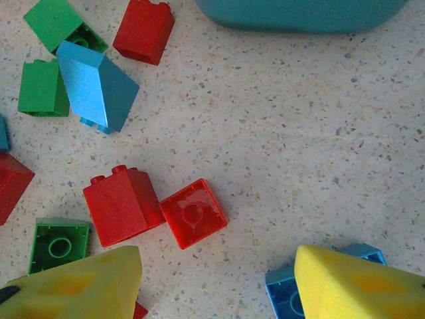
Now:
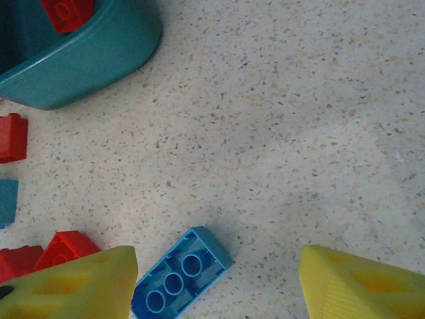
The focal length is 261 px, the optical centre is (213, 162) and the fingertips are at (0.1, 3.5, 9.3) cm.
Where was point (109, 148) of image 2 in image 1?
[274, 106]
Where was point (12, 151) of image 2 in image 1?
[153, 51]
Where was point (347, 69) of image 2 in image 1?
out of view
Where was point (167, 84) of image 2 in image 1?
[377, 68]
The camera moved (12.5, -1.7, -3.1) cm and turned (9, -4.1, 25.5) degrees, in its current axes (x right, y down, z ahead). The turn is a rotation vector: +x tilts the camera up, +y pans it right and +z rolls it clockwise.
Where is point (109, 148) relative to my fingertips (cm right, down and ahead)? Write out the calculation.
In image 1: (274, 106)
Lens distortion: small
With the camera's turn undone = (274, 106) rotated by (-9, 4.1, -25.5) degrees = (270, 122)
Shift in x = 270 − 109 = 161 px
Pixels from centre = 270 − 213 = 57 px
Depth = (focal length × move right − pixels from centre × move ahead) / shift = (261 × 12.5 − 57 × (-3.1)) / 161 = (3262.5 − (-176.7)) / 161 = 3439.2 / 161 = 21.4 cm
Right of the camera = (x − centre x) × depth / focal length = (109 − 213) × 21.4 / 261 = -8.5 cm
Down from the camera = (y − centre y) × depth / focal length = (148 − 162) × 21.4 / 261 = -1.1 cm
Offset = (right, down, depth) − fingertips = (-8.5, -1.1, 21.4) − (0.1, 3.5, 9.3) = (-8.6, -4.6, 12.1) cm
Between the fingers? no
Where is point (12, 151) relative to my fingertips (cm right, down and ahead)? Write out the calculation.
In image 1: (153, 51)
Lens distortion: small
With the camera's turn undone = (153, 51) rotated by (-9, 4.1, -25.5) degrees = (143, 127)
Shift in x = 143 − 12 = 131 px
Pixels from centre = 143 − 213 = -70 px
Depth = (focal length × move right − pixels from centre × move ahead) / shift = (261 × 12.5 − (-70) × (-3.1)) / 131 = (3262.5 − 217) / 131 = 3045.5 / 131 = 23.2 cm
Right of the camera ≈ -18.2 cm
Down from the camera ≈ -0.9 cm
Offset = (right, down, depth) − fingertips = (-18.2, -0.9, 23.2) − (0.1, 3.5, 9.3) = (-18.3, -4.4, 13.9) cm
Between the fingers? no
